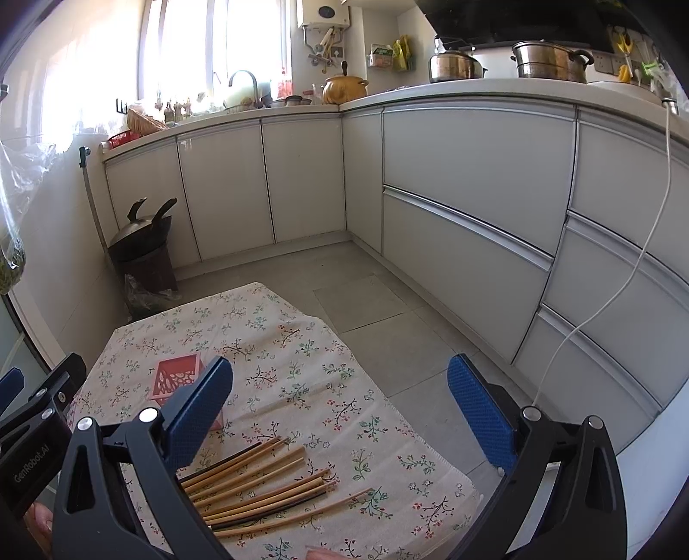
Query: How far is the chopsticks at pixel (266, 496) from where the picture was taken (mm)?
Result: I'd say 241 mm.
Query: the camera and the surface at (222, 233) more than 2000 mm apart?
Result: No.
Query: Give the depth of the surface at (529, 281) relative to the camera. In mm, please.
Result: About 497 mm from the camera.
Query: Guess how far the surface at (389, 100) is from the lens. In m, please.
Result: The depth is 0.740 m.
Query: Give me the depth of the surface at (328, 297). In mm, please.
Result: 1076 mm or so.
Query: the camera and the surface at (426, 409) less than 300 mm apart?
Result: No.
